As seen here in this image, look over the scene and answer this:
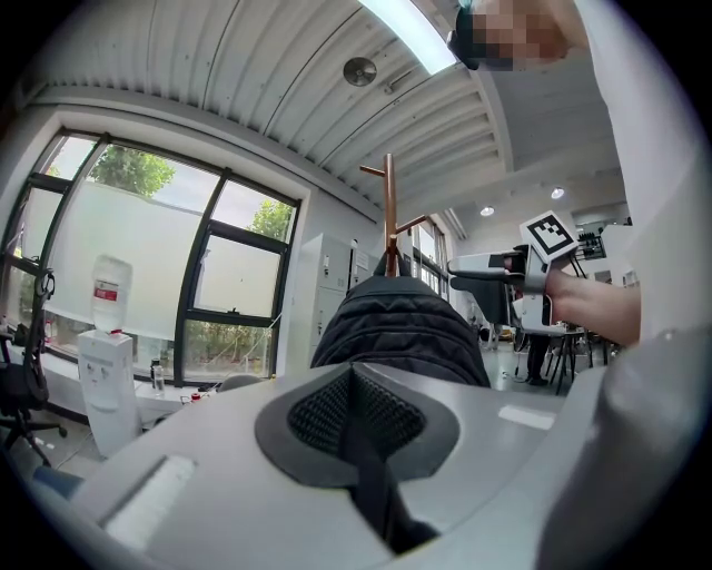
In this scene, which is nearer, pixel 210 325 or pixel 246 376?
pixel 246 376

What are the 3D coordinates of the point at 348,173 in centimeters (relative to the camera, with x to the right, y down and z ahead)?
(-8.5, -145.6, 200.1)

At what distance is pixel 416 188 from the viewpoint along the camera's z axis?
7.303ft

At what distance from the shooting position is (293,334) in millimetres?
1413

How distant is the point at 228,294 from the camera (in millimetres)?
1419

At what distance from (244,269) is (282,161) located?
4.109ft

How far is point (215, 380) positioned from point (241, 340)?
0.49 meters

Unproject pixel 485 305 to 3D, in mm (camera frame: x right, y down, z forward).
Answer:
(190, 34, 207)

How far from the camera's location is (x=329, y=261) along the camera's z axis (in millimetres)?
1386

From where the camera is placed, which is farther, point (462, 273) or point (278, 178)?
point (278, 178)

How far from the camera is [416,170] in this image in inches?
75.21

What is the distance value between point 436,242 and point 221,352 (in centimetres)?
688.3

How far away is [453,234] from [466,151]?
6185 millimetres

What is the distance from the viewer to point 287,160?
5.076 ft

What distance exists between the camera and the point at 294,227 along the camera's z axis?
194.4cm

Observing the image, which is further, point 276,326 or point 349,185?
point 349,185

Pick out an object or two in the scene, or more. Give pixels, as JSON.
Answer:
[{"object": "pack", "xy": [398, 323]}]

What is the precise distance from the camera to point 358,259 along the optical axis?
160.6 cm
